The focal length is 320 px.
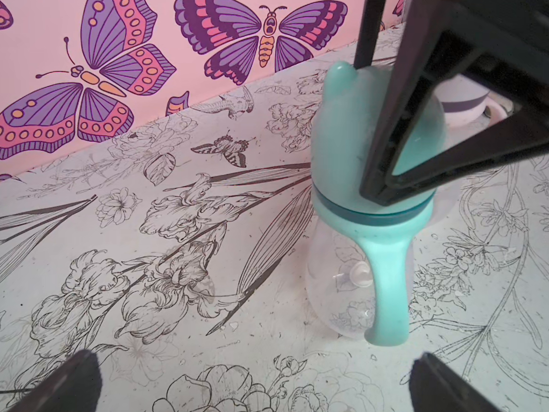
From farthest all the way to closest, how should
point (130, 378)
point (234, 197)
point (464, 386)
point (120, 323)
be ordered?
point (234, 197)
point (120, 323)
point (130, 378)
point (464, 386)

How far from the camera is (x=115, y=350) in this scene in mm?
265

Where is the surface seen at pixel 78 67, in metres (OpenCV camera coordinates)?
(-0.297, -0.196, 0.454)

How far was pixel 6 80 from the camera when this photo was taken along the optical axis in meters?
0.414

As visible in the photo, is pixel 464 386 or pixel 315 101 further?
pixel 315 101

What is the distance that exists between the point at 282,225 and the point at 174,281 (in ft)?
0.399

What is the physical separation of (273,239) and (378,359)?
138mm

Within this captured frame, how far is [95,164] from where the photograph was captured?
452 millimetres

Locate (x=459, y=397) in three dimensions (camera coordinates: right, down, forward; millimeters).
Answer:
(43, 42, 79)

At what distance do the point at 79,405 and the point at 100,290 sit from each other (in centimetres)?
25.3

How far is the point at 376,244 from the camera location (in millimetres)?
171

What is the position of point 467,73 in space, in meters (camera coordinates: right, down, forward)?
(0.056, -0.036, 0.094)

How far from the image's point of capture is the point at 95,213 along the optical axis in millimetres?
380

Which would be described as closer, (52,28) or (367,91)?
(367,91)

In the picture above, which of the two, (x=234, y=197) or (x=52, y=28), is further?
(x=52, y=28)

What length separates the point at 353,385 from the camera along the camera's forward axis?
0.237 meters

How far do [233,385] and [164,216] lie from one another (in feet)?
0.643

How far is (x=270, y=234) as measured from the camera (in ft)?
1.104

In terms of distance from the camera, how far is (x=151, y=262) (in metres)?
0.324

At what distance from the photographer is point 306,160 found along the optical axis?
41.9 cm

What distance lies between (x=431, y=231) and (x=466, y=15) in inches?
10.97

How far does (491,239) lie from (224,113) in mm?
397

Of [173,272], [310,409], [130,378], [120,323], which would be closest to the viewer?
[310,409]
